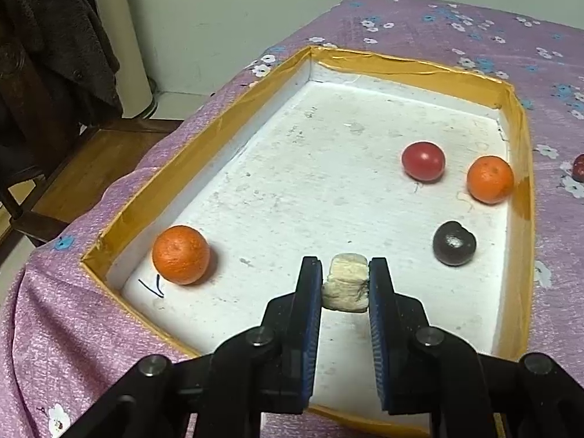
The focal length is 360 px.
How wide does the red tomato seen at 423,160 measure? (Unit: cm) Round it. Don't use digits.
Three centimetres

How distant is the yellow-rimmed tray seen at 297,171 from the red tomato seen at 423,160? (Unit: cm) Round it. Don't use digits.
Nine centimetres

